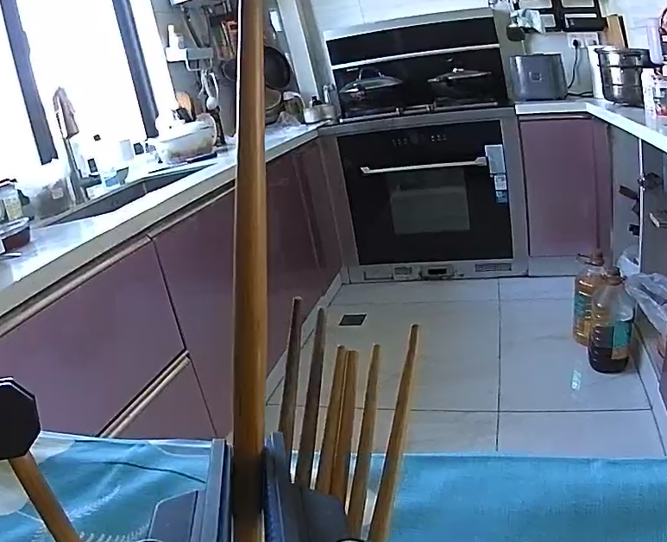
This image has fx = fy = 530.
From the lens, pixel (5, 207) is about 131 cm away.
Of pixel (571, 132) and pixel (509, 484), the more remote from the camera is pixel (571, 132).
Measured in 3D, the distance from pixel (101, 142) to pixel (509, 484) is 178 cm.
